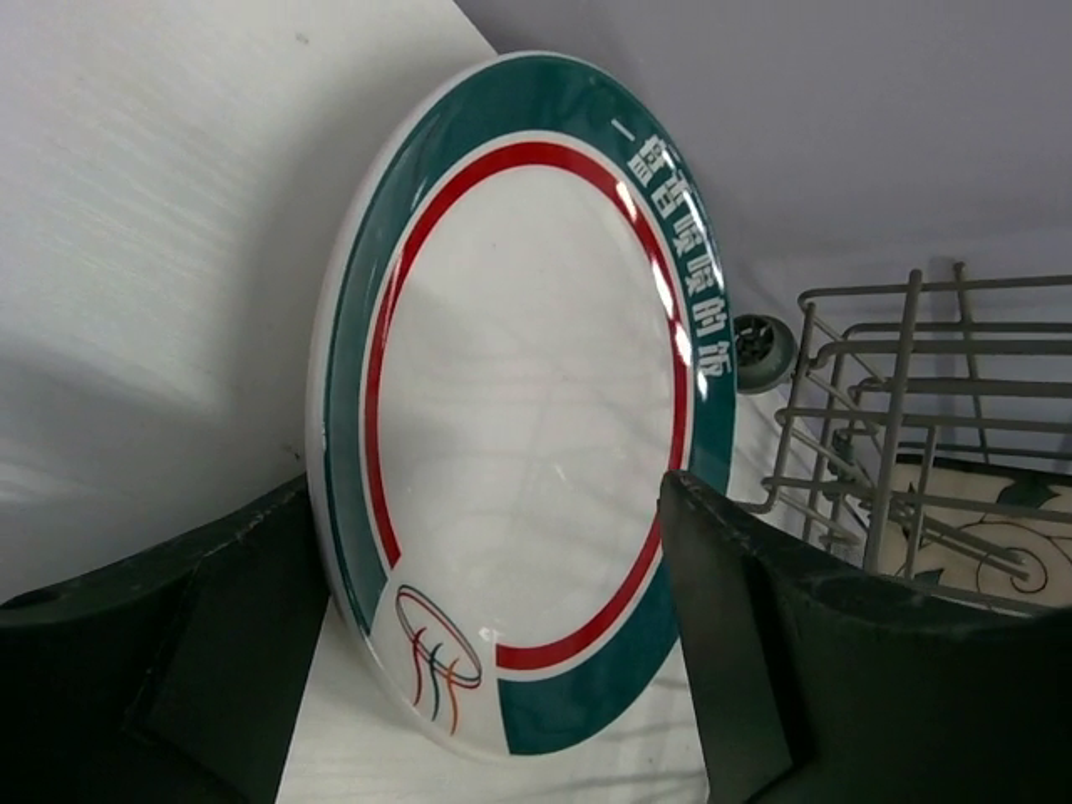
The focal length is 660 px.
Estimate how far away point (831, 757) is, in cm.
6.8
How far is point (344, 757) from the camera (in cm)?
15.7
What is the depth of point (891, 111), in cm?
18.5
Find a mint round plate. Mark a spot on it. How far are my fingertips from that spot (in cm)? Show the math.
Where the fingertips would meet: pixel (499, 482), depth ~ 14.9 cm
Mint round plate: pixel (523, 352), depth ~ 20.0 cm
Ahead = object depth - fingertip depth = 20.0 - 14.9 = 5.1 cm
Right of the fingertips ~ 0.5 cm
Down from the fingertips ~ -3.4 cm
Distance = sqrt(ahead**2 + right**2 + down**2) = sqrt(5.1**2 + 0.5**2 + (-3.4)**2) = 6.1 cm
